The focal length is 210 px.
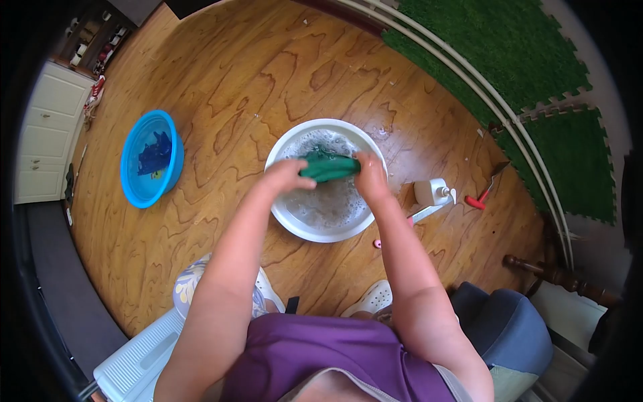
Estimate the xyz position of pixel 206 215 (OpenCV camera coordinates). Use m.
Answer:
(-0.439, 0.041, 0.659)

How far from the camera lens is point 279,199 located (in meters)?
0.577

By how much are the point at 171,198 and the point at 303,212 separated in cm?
57.6

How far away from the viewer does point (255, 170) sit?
65.4 cm

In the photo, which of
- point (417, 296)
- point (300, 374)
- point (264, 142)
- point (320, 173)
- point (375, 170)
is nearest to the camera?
point (300, 374)

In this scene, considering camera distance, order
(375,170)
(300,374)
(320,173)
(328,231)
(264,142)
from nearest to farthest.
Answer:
(300,374) < (375,170) < (320,173) < (328,231) < (264,142)

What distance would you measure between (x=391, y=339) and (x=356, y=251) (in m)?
0.438

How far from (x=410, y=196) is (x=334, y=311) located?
1.652 feet

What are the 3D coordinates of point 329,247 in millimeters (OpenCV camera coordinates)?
(11, 145, 675)

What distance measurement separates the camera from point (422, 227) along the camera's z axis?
68.1 centimetres

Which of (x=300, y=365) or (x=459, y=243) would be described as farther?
(x=459, y=243)

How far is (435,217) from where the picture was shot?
67.7 cm

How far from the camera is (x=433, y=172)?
0.677 meters

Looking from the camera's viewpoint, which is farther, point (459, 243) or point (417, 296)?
point (459, 243)

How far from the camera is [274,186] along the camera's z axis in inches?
14.37

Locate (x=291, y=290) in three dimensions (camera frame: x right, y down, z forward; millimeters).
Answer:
(-124, 310, 679)

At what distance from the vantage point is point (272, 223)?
65.9cm

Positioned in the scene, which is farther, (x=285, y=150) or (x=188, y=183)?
(x=188, y=183)

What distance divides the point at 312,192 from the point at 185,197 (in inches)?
20.27

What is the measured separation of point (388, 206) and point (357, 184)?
3.24 inches

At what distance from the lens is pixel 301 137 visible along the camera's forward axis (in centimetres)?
57.8

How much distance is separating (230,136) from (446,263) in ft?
3.135

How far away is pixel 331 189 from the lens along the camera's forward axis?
59.1 centimetres
